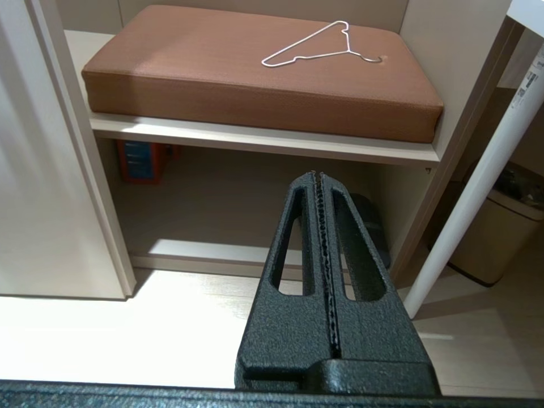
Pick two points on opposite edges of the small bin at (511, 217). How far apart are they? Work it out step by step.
True size ≈ 31.5 cm
Edge pixels: (474, 280), (537, 174)
Size in pixels = √((537 - 474)² + (280 - 174)²) = 123 px
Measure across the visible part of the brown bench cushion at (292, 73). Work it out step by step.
True size ≈ 65.6 cm
Edge pixels: (95, 55), (432, 87)
Size in pixels = √((432 - 95)² + (87 - 55)²) = 339 px
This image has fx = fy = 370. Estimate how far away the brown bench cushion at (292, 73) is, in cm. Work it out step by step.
Distance = focal length × true size / size in pixels = 370 × 65.6 / 339 = 71.6 cm
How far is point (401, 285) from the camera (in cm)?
96.3
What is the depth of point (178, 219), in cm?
101.5
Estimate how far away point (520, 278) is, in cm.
100.9
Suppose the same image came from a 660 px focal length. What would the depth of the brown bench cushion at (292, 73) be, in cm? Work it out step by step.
Distance = focal length × true size / size in pixels = 660 × 65.6 / 339 = 127.7 cm
